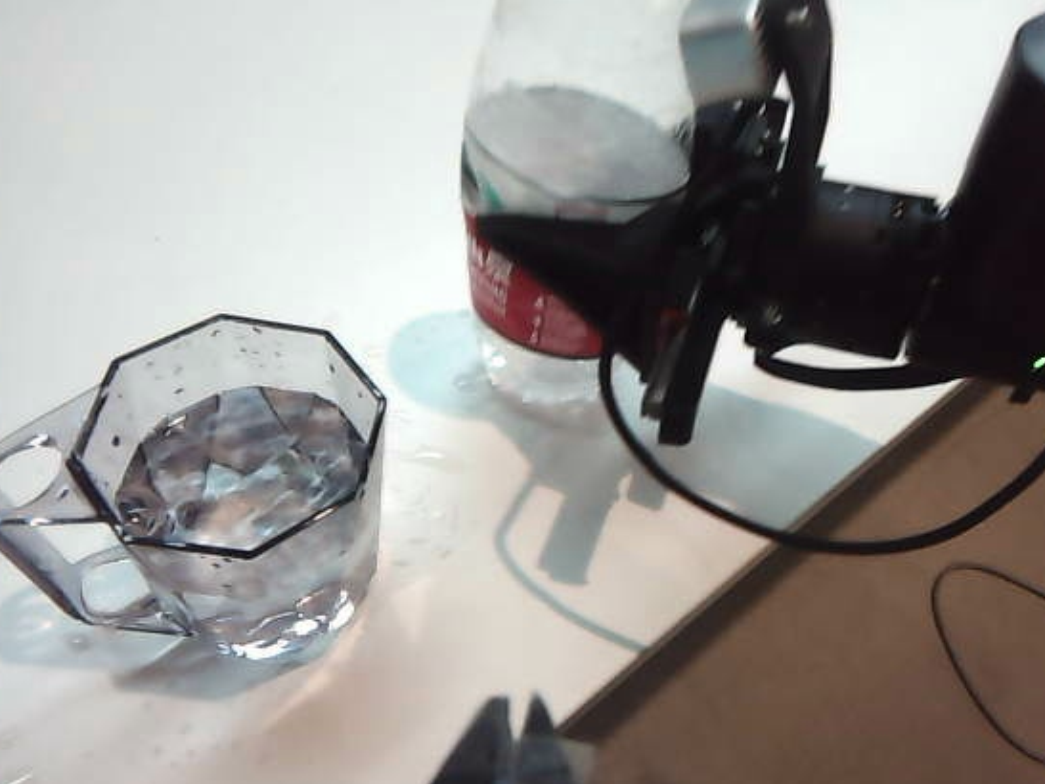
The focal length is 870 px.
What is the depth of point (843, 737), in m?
1.035
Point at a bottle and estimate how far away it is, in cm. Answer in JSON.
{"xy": [577, 119], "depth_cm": 26.9}
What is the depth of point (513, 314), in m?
0.334
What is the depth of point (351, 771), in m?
0.288
